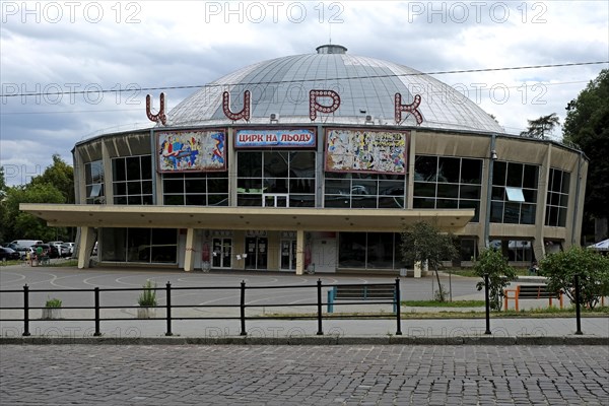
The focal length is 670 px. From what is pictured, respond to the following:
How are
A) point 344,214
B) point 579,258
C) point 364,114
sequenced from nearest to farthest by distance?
point 579,258, point 344,214, point 364,114

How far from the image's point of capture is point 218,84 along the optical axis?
199ft

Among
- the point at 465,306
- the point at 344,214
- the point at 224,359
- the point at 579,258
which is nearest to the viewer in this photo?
the point at 224,359

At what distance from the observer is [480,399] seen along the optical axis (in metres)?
8.16

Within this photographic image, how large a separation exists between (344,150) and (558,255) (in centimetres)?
2919

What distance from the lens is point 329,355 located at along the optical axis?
12.2 m

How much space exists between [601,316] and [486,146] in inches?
1371

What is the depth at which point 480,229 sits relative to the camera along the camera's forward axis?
168 feet

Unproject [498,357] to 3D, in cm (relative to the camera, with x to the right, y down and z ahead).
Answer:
(340, 270, 1173)

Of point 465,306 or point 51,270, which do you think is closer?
point 465,306

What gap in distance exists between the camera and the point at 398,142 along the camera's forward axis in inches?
1902

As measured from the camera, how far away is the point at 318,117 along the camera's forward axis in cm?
5219

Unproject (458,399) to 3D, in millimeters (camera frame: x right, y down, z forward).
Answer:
(1874, 2394, 8180)

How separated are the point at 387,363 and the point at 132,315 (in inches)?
425

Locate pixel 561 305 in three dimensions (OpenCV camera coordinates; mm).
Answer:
(8206, 3253, 21406)

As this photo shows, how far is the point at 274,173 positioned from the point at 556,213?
24.5m

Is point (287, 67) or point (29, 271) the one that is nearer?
point (29, 271)

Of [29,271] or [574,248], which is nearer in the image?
[574,248]

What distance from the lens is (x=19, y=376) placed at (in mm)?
10359

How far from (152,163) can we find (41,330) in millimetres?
35930

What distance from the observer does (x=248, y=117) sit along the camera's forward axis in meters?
49.0

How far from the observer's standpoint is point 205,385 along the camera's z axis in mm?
9375

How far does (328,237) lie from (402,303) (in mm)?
24775
